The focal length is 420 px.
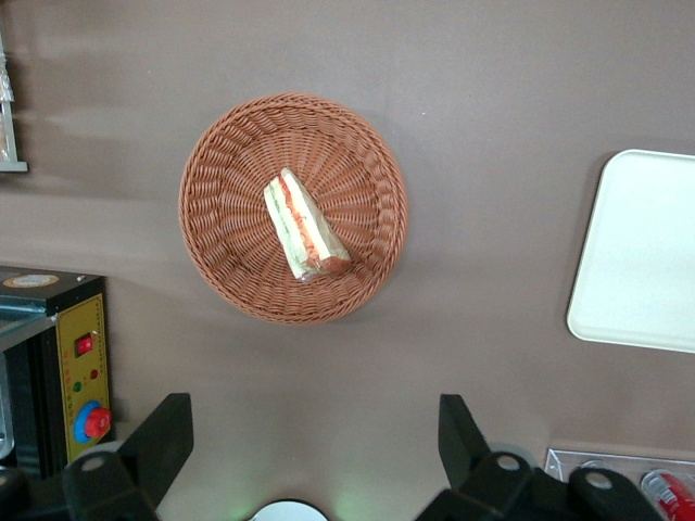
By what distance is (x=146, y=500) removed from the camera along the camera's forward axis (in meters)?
0.086

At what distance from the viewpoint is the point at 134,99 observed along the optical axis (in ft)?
1.842

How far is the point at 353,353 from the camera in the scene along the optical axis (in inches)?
24.82

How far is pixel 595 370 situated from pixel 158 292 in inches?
25.88

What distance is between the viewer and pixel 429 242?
0.587 meters

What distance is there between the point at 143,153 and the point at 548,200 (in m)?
0.556

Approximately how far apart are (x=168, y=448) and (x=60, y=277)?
0.585 meters

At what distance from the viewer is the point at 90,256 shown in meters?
0.615

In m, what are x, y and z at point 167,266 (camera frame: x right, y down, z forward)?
(-0.266, 0.000, 0.613)

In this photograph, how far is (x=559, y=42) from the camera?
521 mm

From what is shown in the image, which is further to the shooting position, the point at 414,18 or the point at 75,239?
the point at 75,239

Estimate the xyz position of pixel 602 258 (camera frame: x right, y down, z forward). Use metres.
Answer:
(0.346, -0.010, 0.576)

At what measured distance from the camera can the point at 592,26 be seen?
1.693 feet

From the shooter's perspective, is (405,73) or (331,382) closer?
(405,73)

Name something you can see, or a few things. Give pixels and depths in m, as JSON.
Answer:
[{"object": "sandwich", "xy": [304, 226], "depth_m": 0.491}, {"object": "red button", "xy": [85, 345], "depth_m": 0.584}, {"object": "basket", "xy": [217, 217], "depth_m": 0.578}]

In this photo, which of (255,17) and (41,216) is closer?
(255,17)

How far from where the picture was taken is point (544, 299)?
0.597 metres

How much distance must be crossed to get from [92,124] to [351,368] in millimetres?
500
